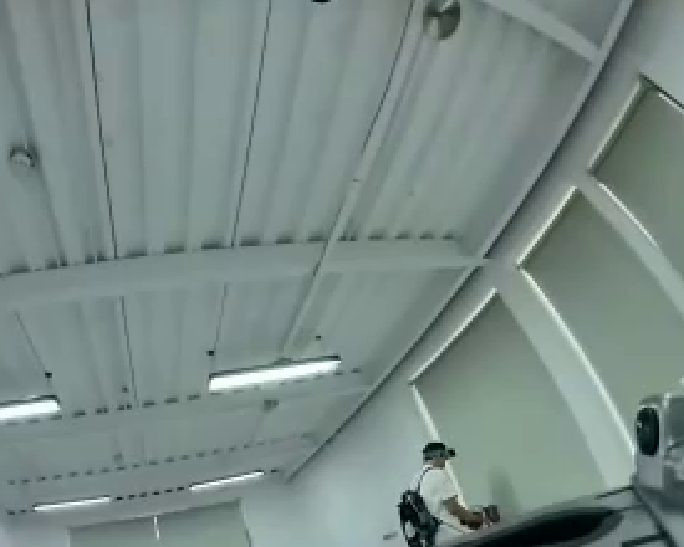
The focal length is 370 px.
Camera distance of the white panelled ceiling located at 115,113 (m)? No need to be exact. 1.5m
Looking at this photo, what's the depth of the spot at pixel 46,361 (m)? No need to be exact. 2.2m
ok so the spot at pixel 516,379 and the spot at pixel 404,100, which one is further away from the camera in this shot the spot at pixel 516,379
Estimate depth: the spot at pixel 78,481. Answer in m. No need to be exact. 3.4m
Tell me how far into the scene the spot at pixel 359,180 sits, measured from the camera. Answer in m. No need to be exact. 2.3m
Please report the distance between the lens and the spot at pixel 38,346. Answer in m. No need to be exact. 2.0m
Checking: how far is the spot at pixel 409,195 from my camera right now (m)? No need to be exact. 2.8m
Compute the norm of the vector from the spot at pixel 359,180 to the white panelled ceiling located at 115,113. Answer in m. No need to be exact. 1.3m
